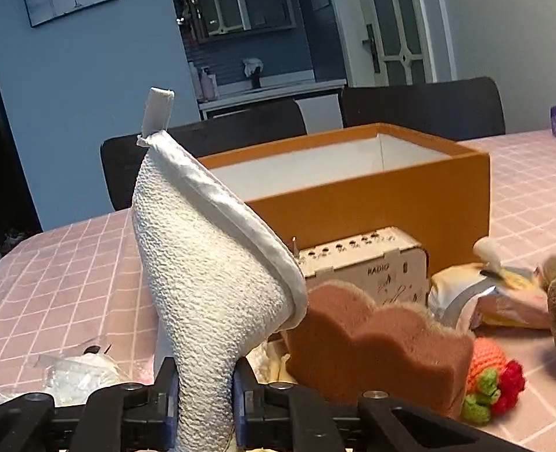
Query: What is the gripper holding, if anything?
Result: a white textured cloth
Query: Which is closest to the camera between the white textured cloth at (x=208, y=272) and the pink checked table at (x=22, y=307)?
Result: Should be the white textured cloth.
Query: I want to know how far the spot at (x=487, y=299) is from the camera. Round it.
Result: The camera is 28 cm from the spot at (x=487, y=299).
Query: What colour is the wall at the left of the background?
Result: The wall at the left of the background is blue.
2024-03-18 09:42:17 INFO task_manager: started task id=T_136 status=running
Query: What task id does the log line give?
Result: The task id in the log line is T_136.
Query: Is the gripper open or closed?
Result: The gripper is closed on the item between its fingers.
